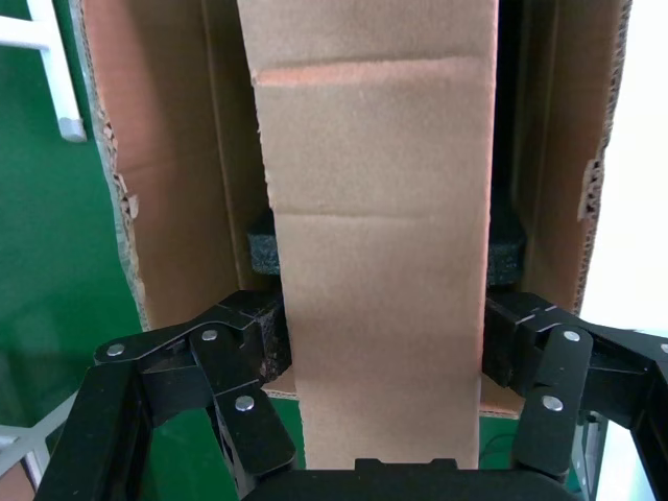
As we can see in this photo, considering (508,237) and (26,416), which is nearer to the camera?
(508,237)

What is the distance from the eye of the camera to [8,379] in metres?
1.630

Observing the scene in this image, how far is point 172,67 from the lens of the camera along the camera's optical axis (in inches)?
13.72

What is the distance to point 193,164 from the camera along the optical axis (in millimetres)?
383

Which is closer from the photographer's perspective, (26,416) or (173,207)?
(173,207)

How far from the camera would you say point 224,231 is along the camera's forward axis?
1.436 ft

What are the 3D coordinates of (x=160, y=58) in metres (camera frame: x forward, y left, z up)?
(0.333, 0.126, 0.139)

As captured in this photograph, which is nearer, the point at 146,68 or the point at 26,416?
the point at 146,68

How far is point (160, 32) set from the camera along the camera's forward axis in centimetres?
33.2

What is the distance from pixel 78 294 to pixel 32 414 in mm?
652

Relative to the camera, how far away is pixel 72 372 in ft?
5.056

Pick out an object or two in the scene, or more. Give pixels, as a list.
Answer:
- small box (375, 209)

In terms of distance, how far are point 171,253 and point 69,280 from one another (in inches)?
48.04

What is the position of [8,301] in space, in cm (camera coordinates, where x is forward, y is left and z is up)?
(146.1, 103.8, -16.2)

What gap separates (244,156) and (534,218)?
0.915ft

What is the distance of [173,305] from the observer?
14.02 inches

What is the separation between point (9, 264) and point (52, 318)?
20.6 centimetres

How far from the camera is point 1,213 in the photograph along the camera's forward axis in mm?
1322
